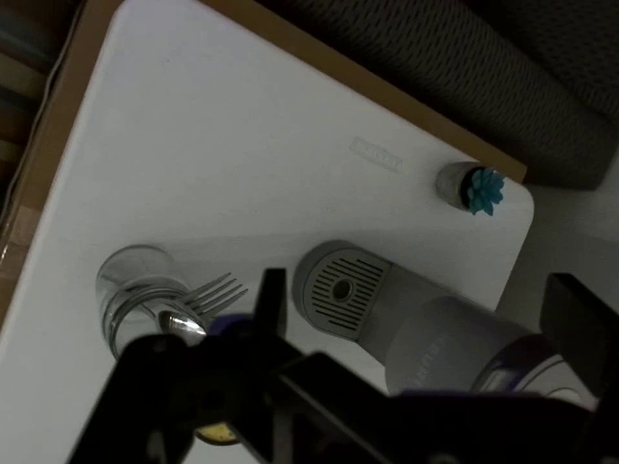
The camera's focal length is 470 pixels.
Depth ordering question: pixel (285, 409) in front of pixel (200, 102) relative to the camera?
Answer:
Yes
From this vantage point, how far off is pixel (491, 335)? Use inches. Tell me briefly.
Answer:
The distance between the lens and pixel (491, 335) is 13.4 in.
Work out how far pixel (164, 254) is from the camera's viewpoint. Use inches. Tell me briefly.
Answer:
The range from the camera to pixel (164, 254) is 18.6 in.
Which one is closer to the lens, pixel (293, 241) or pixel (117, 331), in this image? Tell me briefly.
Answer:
Of pixel (293, 241) and pixel (117, 331), the lower depth value goes to pixel (117, 331).
